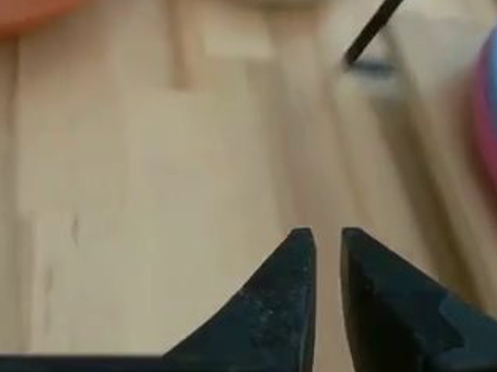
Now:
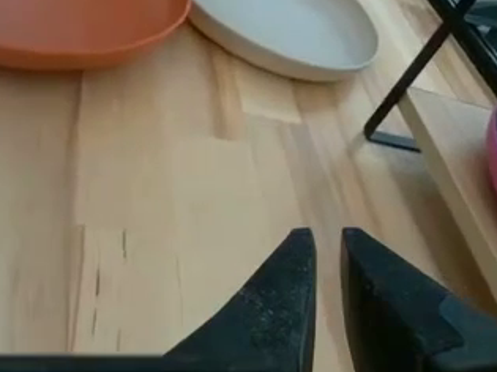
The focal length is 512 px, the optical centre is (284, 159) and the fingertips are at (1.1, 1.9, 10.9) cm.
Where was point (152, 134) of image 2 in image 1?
[102, 97]
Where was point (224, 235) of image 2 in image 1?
[185, 208]
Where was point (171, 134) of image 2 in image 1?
[123, 93]
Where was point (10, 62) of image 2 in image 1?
out of view
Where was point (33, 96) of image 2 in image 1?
out of view
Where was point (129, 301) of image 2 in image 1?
[84, 294]
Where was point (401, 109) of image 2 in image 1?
[383, 41]
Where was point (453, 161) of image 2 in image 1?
[435, 100]
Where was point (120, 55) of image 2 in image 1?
[58, 12]
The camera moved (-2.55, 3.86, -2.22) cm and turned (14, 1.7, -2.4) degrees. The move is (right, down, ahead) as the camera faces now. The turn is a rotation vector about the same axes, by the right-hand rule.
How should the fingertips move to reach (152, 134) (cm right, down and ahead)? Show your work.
Same point in image 1: (102, 97)
Lens distortion: small
Corrected for the turn = (102, 97) rotated by (-14, -1.7, 2.4) degrees = (85, 215)
Disparity in y = 215 - 134 = 81 px
Pixels from centre = 215 - 159 = 56 px
Depth = (focal length * move down - pixels from centre * move ahead) / disparity = (512 * 3.86 - 56 * (-2.22)) / 81 = (1976.32 - (-124.32)) / 81 = 2100.64 / 81 = 25.9 cm
Right of the camera = (x - centre x) * depth / focal length = (152 - 284) * 25.9 / 512 = -6.7 cm
Down from the camera = (y - centre y) * depth / focal length = (134 - 159) * 25.9 / 512 = -1.3 cm
From the fingertips = (right, down, depth) - fingertips = (-6.7, -1.3, 25.9) - (1.1, 1.9, 10.9) = (-7.8, -3.2, 15.0) cm
Would closing now pinch that exact spot? no
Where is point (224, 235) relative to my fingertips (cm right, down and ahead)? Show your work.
Same point in image 1: (185, 208)
Lens distortion: small
Corrected for the turn = (185, 208) rotated by (-14, -1.7, 2.4) degrees = (158, 336)
Disparity in y = 336 - 235 = 101 px
Pixels from centre = 336 - 159 = 177 px
Depth = (focal length * move down - pixels from centre * move ahead) / disparity = (512 * 3.86 - 177 * (-2.22)) / 101 = (1976.32 - (-392.94)) / 101 = 2369.26 / 101 = 23.5 cm
Right of the camera = (x - centre x) * depth / focal length = (224 - 284) * 23.5 / 512 = -2.8 cm
Down from the camera = (y - centre y) * depth / focal length = (235 - 159) * 23.5 / 512 = 3.5 cm
From the fingertips = (right, down, depth) - fingertips = (-2.8, 3.5, 23.5) - (1.1, 1.9, 10.9) = (-3.9, 1.6, 12.6) cm
Would closing now pinch that exact spot? no
